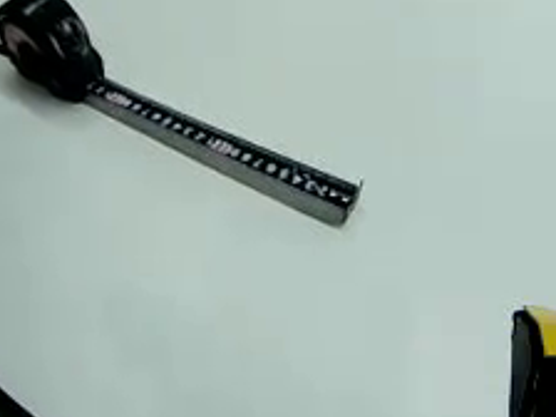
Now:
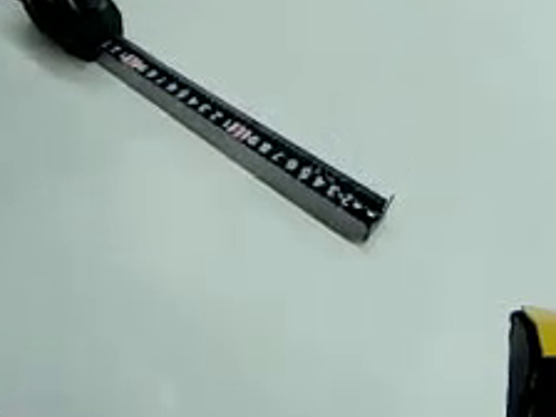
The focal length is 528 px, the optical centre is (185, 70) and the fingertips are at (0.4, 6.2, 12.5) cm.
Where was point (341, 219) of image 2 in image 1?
[321, 208]
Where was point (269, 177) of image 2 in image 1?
[253, 182]
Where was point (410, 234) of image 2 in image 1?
[384, 212]
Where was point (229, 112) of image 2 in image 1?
[210, 132]
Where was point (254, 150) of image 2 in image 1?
[237, 160]
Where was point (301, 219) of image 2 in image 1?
[285, 214]
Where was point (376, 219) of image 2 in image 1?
[350, 203]
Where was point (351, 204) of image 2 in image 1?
[327, 194]
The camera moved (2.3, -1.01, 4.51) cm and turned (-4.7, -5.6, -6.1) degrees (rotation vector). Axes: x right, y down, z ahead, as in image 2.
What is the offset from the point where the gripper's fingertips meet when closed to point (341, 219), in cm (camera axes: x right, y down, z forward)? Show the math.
Match in image 1: (321, 208)
Lens distortion: large, but it has little effect on this depth
With the camera's turn undone = (321, 208) rotated by (4.7, 5.6, 6.1) degrees = (361, 182)
Parallax in y = 182 - 219 = -37 px
Pixels from centre = 182 - 70 = 112 px
Depth = (focal length * move down - pixels from centre * move ahead) / parallax = (528 * (-1.01) - 112 * 4.51) / (-37) = (-533.28 - 505.12) / (-37) = -1038.4 / (-37) = 28.1 cm
Right of the camera ~ 8.8 cm
Down from the camera ~ 8.4 cm
From the fingertips = (right, down, depth) - fingertips = (8.8, 8.4, 28.1) - (0.4, 6.2, 12.5) = (8.4, 2.2, 15.6) cm
Between the fingers? no
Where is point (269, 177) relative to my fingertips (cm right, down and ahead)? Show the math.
Match in image 1: (253, 182)
Lens distortion: small
With the camera's turn undone = (253, 182) rotated by (4.7, 5.6, 6.1) degrees = (295, 148)
Parallax in y = 148 - 177 = -29 px
Pixels from centre = 148 - 70 = 78 px
Depth = (focal length * move down - pixels from centre * move ahead) / parallax = (528 * (-1.01) - 78 * 4.51) / (-29) = (-533.28 - 351.78) / (-29) = -885.06 / (-29) = 30.5 cm
Right of the camera = (x - centre x) * depth / focal length = (269 - 185) * 30.5 / 528 = 4.9 cm
Down from the camera = (y - centre y) * depth / focal length = (177 - 70) * 30.5 / 528 = 6.2 cm
From the fingertips = (right, down, depth) - fingertips = (4.9, 6.2, 30.5) - (0.4, 6.2, 12.5) = (4.5, 0.0, 18.0) cm
Between the fingers? no
